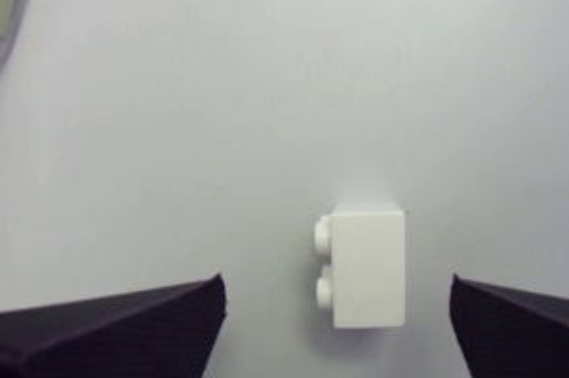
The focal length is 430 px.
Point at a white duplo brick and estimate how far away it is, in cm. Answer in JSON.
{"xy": [364, 264], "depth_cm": 10.9}
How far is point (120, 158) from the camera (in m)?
0.145
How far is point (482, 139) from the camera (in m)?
0.138
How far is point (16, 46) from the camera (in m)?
0.146
